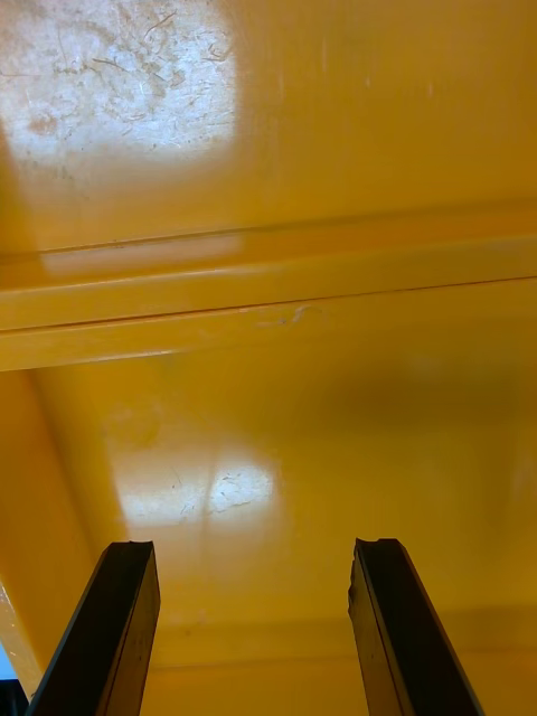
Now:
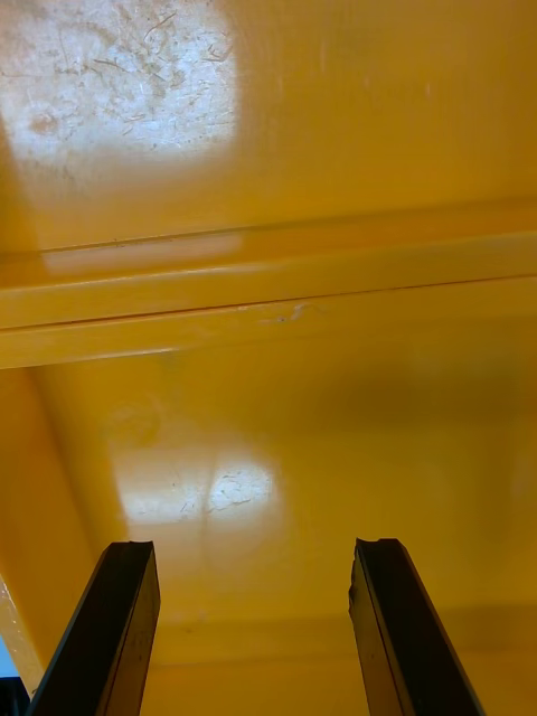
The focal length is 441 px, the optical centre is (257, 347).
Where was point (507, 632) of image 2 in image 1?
[507, 633]
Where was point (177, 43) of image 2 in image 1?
[177, 42]
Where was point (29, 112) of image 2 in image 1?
[28, 112]
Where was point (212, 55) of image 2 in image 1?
[212, 54]
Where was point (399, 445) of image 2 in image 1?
[400, 447]
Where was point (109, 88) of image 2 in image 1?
[108, 88]
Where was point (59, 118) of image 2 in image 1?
[58, 117]
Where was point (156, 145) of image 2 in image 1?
[155, 146]
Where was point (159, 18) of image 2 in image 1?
[159, 17]
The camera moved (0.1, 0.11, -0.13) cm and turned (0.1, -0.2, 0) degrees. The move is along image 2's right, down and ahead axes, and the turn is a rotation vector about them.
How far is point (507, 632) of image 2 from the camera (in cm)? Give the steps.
In image 1: (507, 633)
Lens distortion: small
Corrected for the turn = (507, 633) rotated by (-0.1, 0.2, 0) degrees = (509, 635)
Shift in y = 635 - 632 = 3 px, too small to triangulate
Estimated depth ≈ 30.6 cm
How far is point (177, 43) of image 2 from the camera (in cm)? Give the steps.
In image 1: (177, 42)
Lens distortion: small
Corrected for the turn = (177, 42) rotated by (-0.1, 0.2, 0) degrees = (179, 43)
Shift in x = 179 - 177 = 2 px, too small to triangulate
Estimated depth ≈ 18.5 cm
